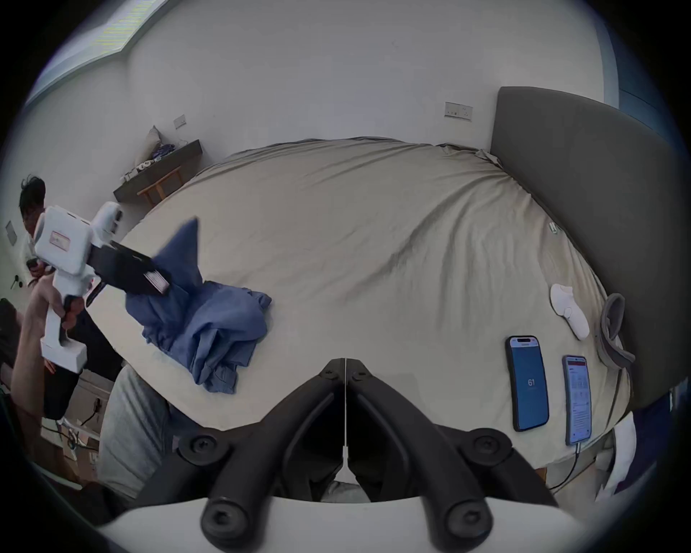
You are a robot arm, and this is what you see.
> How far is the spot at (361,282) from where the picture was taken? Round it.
approx. 35 cm
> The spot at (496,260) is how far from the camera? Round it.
approx. 36 cm
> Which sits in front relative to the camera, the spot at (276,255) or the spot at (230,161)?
the spot at (276,255)
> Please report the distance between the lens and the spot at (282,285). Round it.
approx. 36 cm
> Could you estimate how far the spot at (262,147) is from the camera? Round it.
approx. 128 cm
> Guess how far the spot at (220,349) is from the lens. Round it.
approx. 24 cm
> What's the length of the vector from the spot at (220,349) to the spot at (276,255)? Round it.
approx. 23 cm
